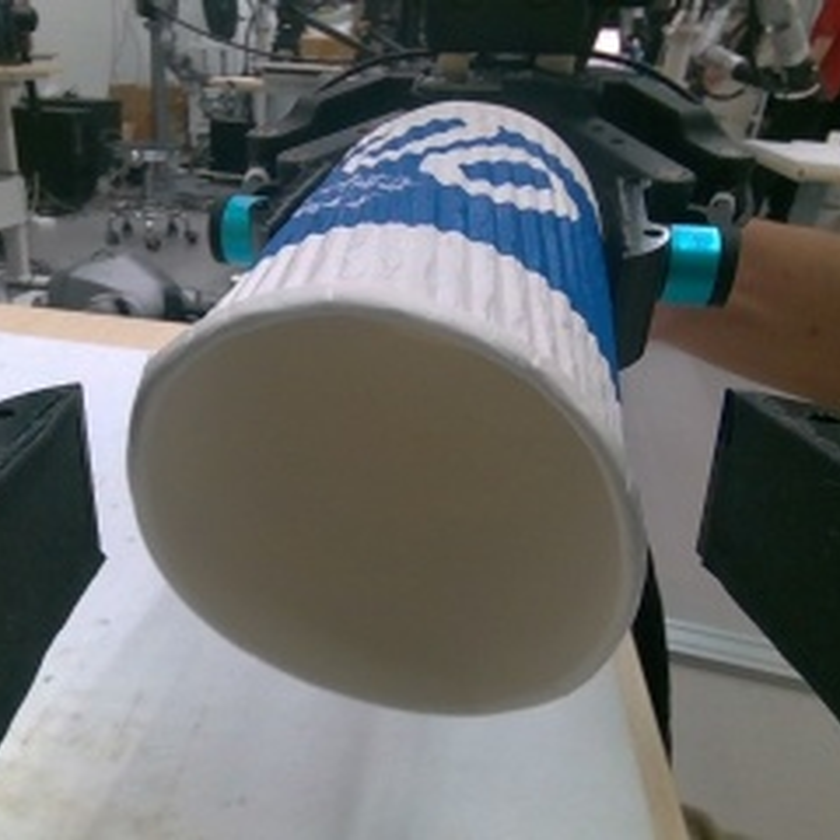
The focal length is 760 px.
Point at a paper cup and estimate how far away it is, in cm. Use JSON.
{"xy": [376, 477], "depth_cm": 9.2}
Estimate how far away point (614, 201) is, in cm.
14.4
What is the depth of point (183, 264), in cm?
316.1
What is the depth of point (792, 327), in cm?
29.6
